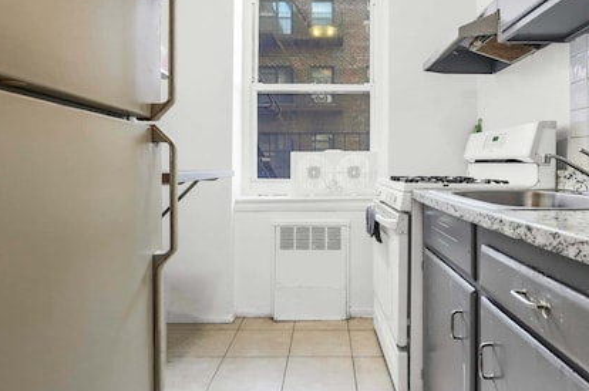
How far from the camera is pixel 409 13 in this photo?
2719 millimetres

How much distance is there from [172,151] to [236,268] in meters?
1.99

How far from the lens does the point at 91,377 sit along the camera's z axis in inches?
31.6

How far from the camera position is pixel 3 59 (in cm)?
55

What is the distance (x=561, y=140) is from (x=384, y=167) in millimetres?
1259

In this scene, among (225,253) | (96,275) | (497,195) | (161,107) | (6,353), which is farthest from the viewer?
(225,253)

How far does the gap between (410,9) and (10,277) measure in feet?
9.13

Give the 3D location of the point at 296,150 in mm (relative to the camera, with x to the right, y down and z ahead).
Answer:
(25, -344, 3113)

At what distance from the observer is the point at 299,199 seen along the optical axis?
2.85 meters

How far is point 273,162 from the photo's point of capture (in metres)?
3.14

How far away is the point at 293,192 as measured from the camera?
9.84 feet

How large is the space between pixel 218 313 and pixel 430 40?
7.59 feet

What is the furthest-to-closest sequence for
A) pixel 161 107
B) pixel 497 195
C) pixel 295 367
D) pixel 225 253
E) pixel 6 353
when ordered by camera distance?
pixel 225 253 > pixel 295 367 > pixel 497 195 > pixel 161 107 > pixel 6 353

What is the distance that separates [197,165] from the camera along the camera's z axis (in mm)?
2805

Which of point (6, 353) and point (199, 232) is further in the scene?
point (199, 232)

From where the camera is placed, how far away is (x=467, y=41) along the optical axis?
1986 millimetres

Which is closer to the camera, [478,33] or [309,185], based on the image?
[478,33]

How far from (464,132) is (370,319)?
142 centimetres

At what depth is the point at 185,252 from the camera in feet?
9.33

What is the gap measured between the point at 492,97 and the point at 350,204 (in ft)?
3.72

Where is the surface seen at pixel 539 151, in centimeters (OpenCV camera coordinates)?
(106, -19, 172)

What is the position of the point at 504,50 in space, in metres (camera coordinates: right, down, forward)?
(1.12, -0.77, 2.11)

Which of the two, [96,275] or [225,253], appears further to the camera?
[225,253]
